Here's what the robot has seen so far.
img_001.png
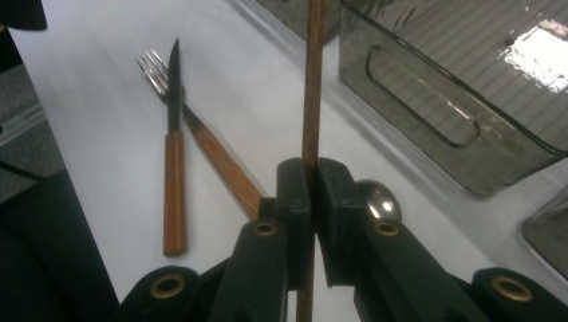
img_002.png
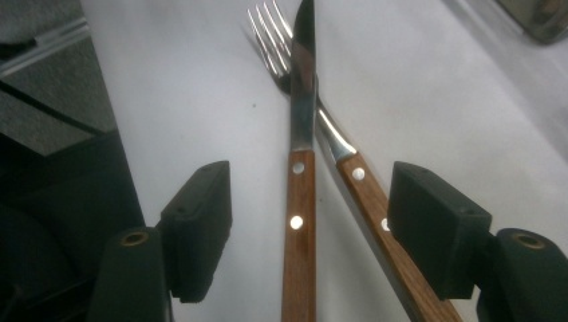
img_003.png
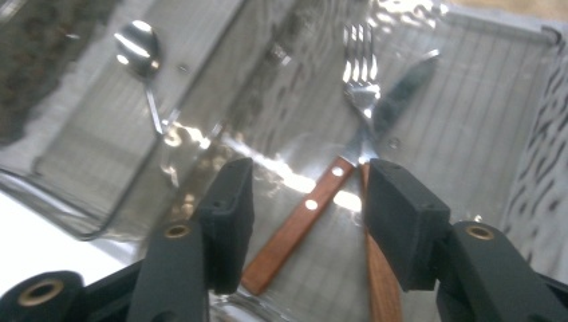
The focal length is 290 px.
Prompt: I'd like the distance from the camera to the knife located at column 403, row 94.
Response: 0.210 metres

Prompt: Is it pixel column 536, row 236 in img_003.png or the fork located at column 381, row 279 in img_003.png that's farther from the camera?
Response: the fork located at column 381, row 279 in img_003.png

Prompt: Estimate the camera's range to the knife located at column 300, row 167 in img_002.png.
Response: 0.146 metres

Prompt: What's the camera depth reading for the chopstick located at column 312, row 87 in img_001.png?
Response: 0.087 metres

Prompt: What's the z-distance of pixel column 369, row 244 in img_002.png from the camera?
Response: 0.143 metres

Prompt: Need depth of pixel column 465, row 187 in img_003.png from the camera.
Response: 0.182 metres

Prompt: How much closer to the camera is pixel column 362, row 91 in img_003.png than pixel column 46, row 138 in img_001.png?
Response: 0.857 metres

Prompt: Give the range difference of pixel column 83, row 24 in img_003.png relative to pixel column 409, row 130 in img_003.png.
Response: 0.061 metres

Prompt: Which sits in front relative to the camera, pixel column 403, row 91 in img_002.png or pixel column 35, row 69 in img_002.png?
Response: pixel column 403, row 91 in img_002.png

